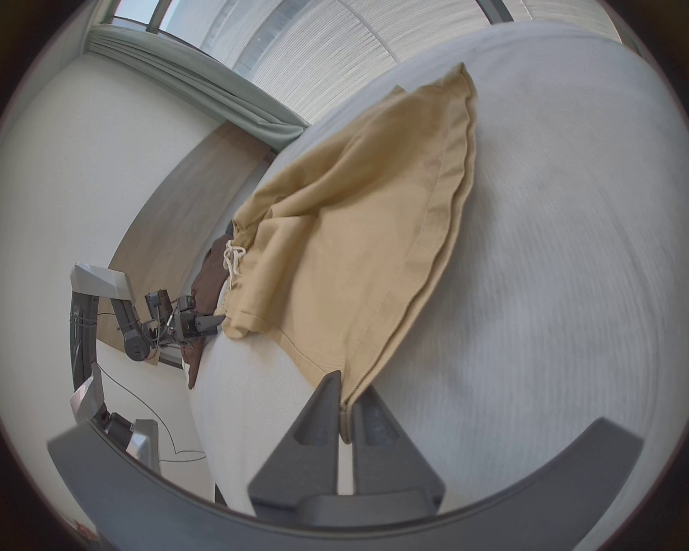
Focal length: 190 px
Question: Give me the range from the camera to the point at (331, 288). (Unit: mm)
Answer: 132 mm

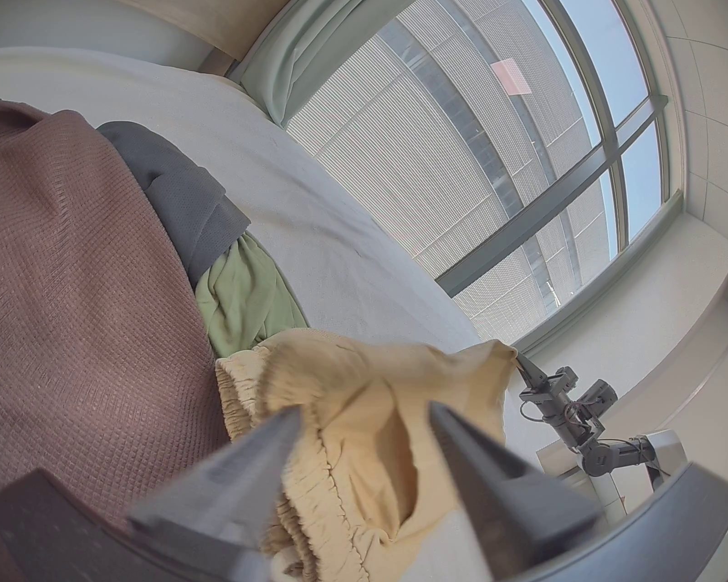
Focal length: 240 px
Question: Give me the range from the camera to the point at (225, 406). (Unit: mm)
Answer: 104 mm

